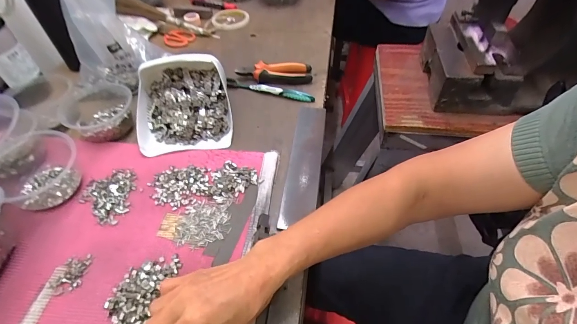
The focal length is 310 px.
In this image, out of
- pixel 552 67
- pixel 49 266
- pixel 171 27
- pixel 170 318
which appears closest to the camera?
pixel 170 318

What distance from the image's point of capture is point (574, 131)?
0.801 ft

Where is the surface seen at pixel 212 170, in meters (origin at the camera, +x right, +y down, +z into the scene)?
(-0.114, 0.013, 0.467)

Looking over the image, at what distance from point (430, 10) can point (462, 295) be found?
3.217 feet

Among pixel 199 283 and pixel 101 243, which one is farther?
pixel 101 243

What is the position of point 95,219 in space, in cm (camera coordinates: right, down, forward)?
(-26.2, 7.8, 42.0)

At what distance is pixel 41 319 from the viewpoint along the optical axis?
1.120 ft

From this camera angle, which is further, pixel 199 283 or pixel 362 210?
pixel 362 210

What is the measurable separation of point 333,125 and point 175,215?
3.928ft

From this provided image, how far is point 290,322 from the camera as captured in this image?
1.114 ft

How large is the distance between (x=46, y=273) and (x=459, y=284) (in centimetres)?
57.2

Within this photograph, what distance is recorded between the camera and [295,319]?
13.42 inches

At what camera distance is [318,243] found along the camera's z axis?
32.4 centimetres

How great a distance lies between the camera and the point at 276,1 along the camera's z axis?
2.892 ft

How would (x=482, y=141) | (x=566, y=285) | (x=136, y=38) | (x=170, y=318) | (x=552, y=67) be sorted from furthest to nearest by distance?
1. (x=136, y=38)
2. (x=552, y=67)
3. (x=482, y=141)
4. (x=170, y=318)
5. (x=566, y=285)

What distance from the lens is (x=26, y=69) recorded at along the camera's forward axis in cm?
57.0

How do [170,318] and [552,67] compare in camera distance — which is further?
[552,67]

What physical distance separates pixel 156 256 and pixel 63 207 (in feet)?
0.54

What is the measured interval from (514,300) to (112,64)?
67.4 cm

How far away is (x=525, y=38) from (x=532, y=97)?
0.11 meters

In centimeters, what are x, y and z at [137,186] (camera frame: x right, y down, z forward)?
(-22.1, 3.6, 45.4)

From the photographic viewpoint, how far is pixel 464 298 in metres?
0.47

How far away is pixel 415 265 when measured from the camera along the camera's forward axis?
0.52 meters
